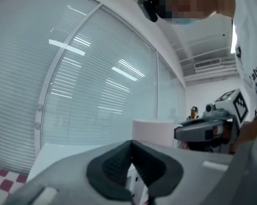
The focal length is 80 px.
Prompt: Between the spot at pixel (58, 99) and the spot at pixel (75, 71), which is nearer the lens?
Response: the spot at pixel (58, 99)

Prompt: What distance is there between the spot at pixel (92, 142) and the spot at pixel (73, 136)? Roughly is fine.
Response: around 16cm

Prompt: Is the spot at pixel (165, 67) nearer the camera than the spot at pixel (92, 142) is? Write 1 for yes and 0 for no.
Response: 0

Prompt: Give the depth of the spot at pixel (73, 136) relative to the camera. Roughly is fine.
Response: around 47cm

